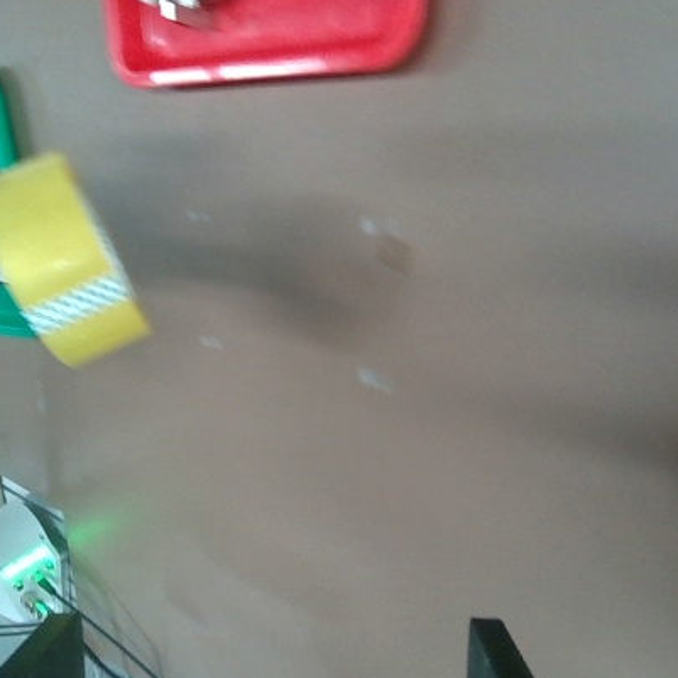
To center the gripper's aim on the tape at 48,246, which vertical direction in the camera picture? up
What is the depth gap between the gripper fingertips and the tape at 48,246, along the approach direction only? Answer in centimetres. 14.3 centimeters
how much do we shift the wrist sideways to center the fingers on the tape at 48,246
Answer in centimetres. left 11.2 centimeters
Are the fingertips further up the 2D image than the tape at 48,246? no
